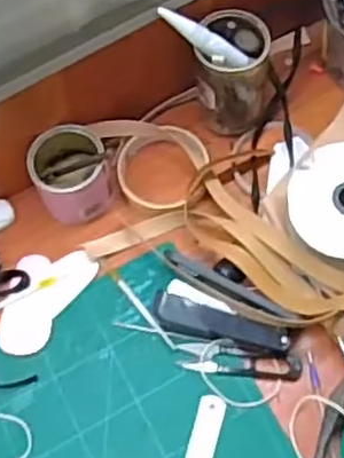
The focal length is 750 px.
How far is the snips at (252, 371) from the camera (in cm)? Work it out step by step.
Edges: (181, 364), (301, 374)
Actual size ≈ 10.0 cm
Size in pixels = sqrt((301 - 181)^2 + (374 - 364)^2) = 120 px
Distance = focal length * actual size / size in pixels = 750 * 10.0 / 120 = 62.5 cm
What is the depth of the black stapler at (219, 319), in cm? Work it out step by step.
Edges: (155, 296), (282, 357)
Actual size ≈ 11.9 cm
Size in pixels = sqrt((282 - 155)^2 + (357 - 296)^2) = 141 px
Distance = focal length * actual size / size in pixels = 750 * 11.9 / 141 = 63.3 cm
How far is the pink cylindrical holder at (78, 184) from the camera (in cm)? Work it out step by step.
Edges: (70, 124), (70, 225)
Actual size ≈ 9.1 cm
Size in pixels = 225 - 124 = 101 px
Distance = focal length * actual size / size in pixels = 750 * 9.1 / 101 = 67.6 cm
